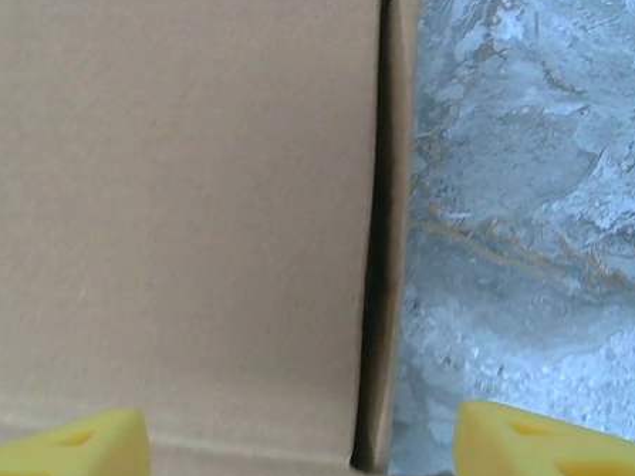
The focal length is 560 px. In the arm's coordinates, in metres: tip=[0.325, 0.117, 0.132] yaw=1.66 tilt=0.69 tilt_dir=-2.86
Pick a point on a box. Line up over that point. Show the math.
Box: at (124, 174)
Going straight down, the gripper lands at: (335, 401)
Offset right in the image ≈ -0.062 m
Offset up in the image ≈ 0.068 m
Image right, in the arm's axes = (cos(yaw), sin(yaw)) = (cos(1.66), sin(1.66)) = (-0.089, 0.996)
Image up, in the arm's axes = (-sin(yaw), cos(yaw)) = (-0.996, -0.089)
Move = offset right × image right + offset up × image up = -0.062 × (-0.089, 0.996) + 0.068 × (-0.996, -0.089) = (-0.062, -0.068) m
Target = tip + move = (0.325, 0.117) + (-0.062, -0.068) = (0.263, 0.049) m
Length of the move = √((-0.062)² + (-0.068)²) = 0.092 m
Lined up before moving (within 0.02 m)? 0.092 ≥ 0.02, so no
